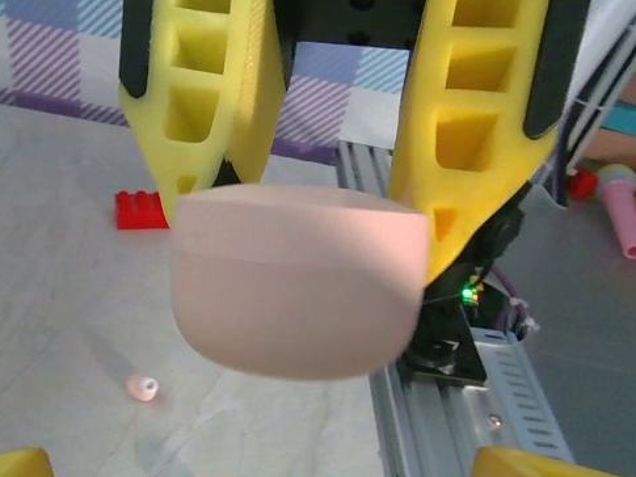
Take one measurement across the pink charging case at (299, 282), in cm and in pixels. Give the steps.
Physical size ≈ 3.5 cm
Edges: (170, 274), (423, 290)
Size in pixels = √((423 - 170)² + (290 - 274)²) = 254 px
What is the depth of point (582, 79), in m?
0.334
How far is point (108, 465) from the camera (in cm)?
29.7
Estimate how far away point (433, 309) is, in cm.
43.6
